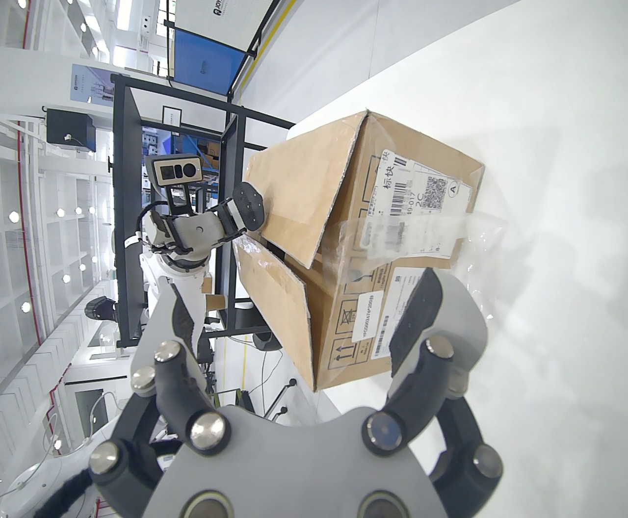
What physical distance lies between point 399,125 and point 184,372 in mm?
206

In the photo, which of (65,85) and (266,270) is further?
(65,85)

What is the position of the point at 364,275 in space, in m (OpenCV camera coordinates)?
(0.049, 0.019, 0.209)

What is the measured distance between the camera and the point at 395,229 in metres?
0.208

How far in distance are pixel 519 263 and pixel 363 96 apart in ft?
1.177

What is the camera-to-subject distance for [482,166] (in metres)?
0.239

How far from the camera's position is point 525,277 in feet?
0.700

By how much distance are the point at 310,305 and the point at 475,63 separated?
1.063 ft

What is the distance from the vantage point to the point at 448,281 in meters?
0.091

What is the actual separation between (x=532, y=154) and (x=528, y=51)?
0.103m

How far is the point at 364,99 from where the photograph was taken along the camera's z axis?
40.3 cm

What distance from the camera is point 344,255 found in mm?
192

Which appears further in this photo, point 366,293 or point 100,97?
point 100,97

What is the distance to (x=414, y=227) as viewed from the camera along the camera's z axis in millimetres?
218

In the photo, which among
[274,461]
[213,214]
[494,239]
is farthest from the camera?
[213,214]

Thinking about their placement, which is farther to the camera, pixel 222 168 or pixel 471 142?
pixel 222 168

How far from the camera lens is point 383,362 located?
0.260m

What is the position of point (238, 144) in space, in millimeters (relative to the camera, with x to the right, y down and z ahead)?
(-231, -366, 777)

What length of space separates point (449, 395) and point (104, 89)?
13.095 ft

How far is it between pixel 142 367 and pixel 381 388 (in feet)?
1.261

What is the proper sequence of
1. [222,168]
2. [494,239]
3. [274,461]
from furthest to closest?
[222,168] → [494,239] → [274,461]

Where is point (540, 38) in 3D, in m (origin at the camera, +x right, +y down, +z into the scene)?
(0.220, -0.206, 0.188)

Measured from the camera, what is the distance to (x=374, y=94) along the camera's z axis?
1.253 feet
